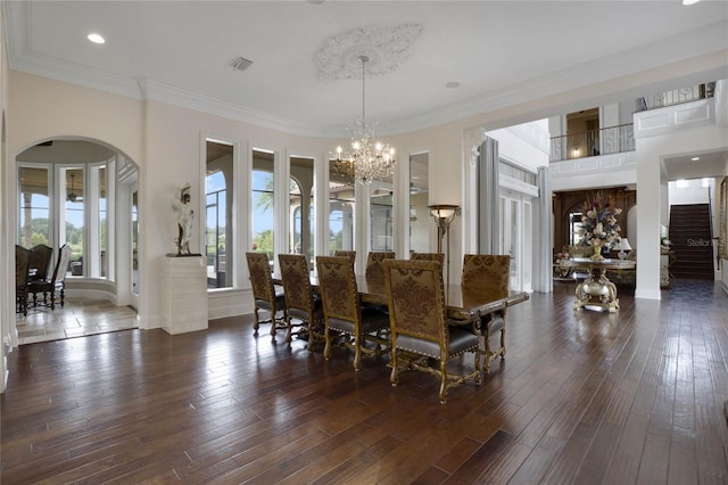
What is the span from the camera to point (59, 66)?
4.35 m

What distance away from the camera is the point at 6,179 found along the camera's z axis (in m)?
3.71

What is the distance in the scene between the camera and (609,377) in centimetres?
320

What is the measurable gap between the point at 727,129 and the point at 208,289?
9555 mm

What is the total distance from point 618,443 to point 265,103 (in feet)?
19.1

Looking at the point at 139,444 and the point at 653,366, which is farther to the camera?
the point at 653,366

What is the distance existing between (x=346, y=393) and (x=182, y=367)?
1708 mm

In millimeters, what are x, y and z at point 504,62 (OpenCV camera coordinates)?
(1687, -2165, 4379)

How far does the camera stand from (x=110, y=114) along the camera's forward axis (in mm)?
4797

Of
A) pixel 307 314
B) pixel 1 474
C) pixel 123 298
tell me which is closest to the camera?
pixel 1 474

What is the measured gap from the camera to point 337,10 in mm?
3428

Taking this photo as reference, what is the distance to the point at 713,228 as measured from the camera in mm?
11414

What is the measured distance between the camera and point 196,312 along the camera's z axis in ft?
16.3

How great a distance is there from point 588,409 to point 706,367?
1797 mm

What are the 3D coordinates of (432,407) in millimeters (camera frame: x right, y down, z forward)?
(505, 1206, 2676)

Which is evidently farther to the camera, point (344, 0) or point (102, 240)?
point (102, 240)

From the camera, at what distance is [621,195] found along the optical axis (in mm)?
12445

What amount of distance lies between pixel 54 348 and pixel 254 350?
2.22 m

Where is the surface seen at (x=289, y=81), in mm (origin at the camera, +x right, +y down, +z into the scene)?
(-1015, -2193, 4969)

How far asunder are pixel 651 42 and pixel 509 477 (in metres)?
4.63

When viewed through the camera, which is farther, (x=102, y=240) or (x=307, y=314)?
(x=102, y=240)

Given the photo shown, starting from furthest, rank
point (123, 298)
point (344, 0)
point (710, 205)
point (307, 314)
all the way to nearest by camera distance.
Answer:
point (710, 205)
point (123, 298)
point (307, 314)
point (344, 0)

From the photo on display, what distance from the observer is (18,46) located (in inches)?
154
